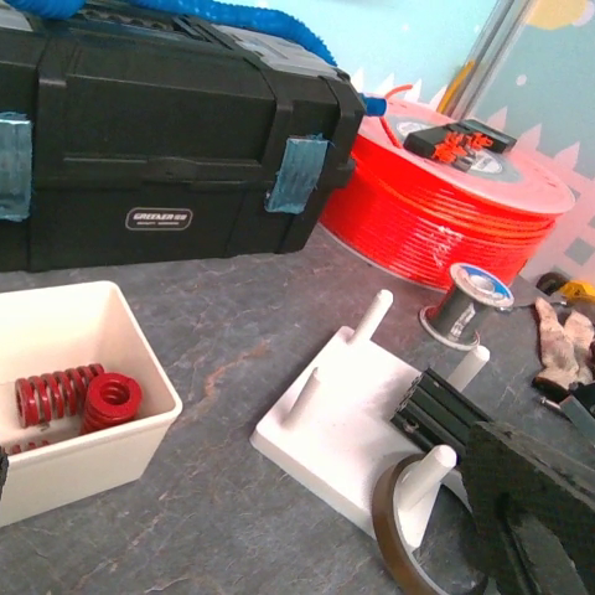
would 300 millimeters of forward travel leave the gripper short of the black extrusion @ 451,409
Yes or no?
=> No
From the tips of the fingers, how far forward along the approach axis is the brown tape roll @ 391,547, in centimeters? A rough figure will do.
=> The brown tape roll @ 391,547 is 12 centimeters ahead.
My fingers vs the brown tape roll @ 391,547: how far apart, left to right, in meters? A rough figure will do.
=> About 0.09 meters right.
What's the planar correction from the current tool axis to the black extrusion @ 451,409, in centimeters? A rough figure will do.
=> Move the gripper 16 centimeters right and 16 centimeters down.
